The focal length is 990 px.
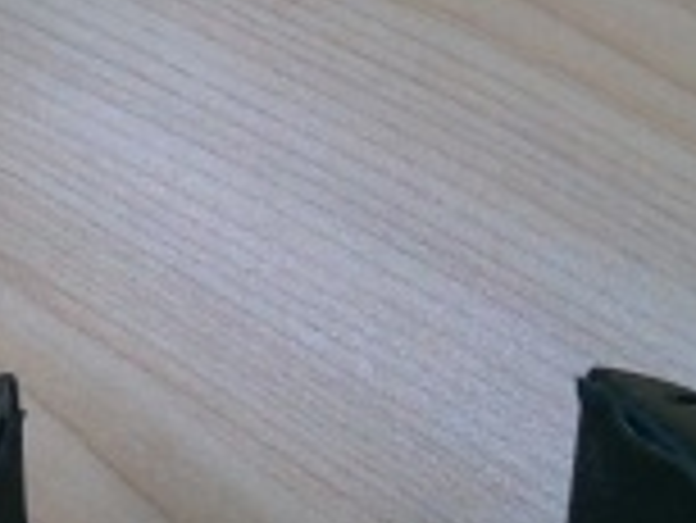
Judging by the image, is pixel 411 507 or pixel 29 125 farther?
pixel 29 125

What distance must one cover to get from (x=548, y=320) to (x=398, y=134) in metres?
0.04

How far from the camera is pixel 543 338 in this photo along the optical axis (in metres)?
0.14

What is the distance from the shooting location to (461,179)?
0.15 metres

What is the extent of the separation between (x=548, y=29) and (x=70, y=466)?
100 mm

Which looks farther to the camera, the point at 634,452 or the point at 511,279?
the point at 511,279

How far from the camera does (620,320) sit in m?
0.14

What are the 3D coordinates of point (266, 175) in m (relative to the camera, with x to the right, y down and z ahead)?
(-0.013, -0.013, 0.152)

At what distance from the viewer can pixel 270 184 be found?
0.498 feet

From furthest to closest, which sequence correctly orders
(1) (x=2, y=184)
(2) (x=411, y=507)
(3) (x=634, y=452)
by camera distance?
(1) (x=2, y=184), (2) (x=411, y=507), (3) (x=634, y=452)

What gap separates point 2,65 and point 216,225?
49 millimetres

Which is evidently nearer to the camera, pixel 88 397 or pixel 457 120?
pixel 88 397

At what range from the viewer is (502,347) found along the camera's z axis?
139 mm

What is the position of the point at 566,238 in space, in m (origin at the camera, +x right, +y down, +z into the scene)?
(0.030, -0.003, 0.147)

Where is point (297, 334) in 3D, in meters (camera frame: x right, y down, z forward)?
(-0.007, 0.010, 0.139)

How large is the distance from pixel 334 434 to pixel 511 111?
0.192 ft

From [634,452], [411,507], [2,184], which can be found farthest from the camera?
[2,184]

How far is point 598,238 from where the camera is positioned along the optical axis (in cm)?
14.8

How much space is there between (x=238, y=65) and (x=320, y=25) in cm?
1.5

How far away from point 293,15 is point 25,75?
45 millimetres

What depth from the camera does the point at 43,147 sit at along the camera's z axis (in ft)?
0.51

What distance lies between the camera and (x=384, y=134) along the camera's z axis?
15.6cm

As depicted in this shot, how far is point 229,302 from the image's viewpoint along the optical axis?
0.466 feet
